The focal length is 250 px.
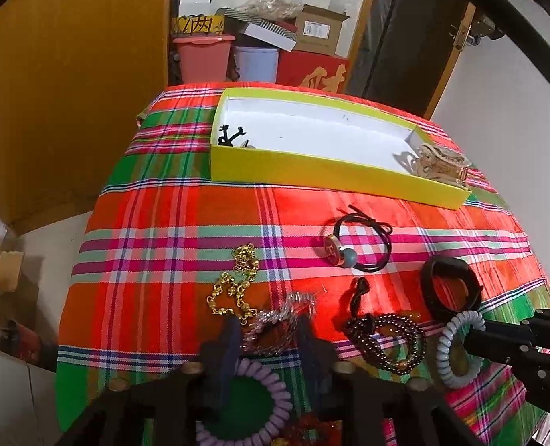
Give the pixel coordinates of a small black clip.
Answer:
(225, 140)

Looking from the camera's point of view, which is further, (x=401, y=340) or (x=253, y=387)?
(x=401, y=340)

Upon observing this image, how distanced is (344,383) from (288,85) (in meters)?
1.213

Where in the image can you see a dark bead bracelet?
(388, 340)

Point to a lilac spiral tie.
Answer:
(248,432)

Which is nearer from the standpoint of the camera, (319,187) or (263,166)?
(263,166)

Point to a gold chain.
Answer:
[232, 292]

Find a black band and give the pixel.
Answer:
(448,292)

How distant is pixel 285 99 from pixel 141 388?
31.5 cm

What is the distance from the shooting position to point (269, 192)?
194mm

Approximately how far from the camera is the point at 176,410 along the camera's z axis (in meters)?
0.049

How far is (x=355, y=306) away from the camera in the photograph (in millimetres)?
135

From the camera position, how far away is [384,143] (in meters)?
0.300

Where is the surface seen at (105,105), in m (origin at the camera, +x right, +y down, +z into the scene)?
(-0.466, -0.350, 0.513)

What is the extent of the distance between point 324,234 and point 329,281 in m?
0.038

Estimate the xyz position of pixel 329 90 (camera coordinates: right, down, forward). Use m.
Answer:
(0.286, -0.710, 1.150)

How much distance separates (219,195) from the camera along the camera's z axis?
7.23 inches

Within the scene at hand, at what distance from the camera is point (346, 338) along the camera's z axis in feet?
0.415

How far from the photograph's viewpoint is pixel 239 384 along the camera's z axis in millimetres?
101

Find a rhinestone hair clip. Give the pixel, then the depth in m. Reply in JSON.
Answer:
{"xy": [276, 324], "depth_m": 0.125}

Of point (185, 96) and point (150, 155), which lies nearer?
point (150, 155)

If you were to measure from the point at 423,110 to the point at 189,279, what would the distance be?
4.596 feet

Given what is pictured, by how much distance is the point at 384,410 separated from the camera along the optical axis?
56mm
